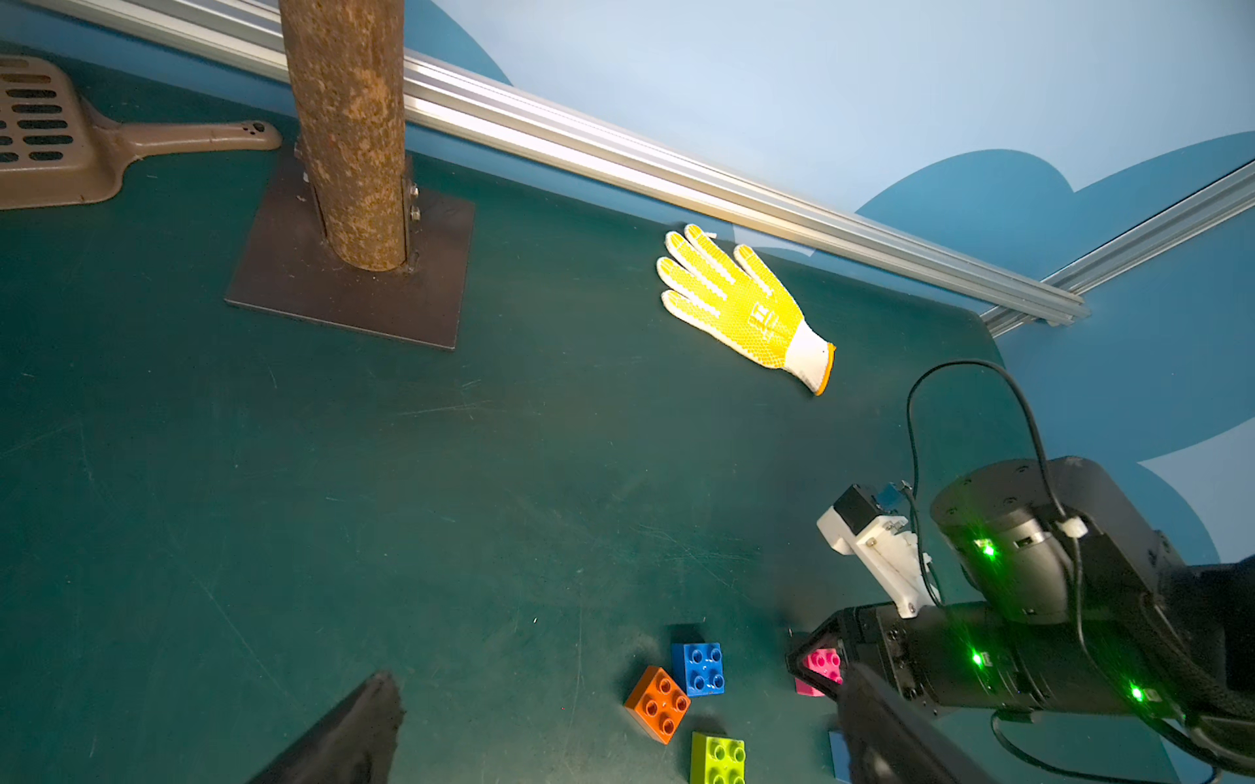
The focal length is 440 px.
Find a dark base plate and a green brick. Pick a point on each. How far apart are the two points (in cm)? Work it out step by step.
Dark base plate: at (294, 279), depth: about 31.0 cm
Green brick: at (716, 752), depth: about 29.6 cm
Gap in the image plane: about 42.3 cm
Depth gap = 31.0 - 29.6 = 1.4 cm
Total distance = sqrt(gap in the image plane^2 + depth gap^2) = sqrt(42.3^2 + 1.4^2) = 42.3 cm
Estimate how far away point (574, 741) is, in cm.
28.0
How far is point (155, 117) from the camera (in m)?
0.318
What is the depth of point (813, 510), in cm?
42.2
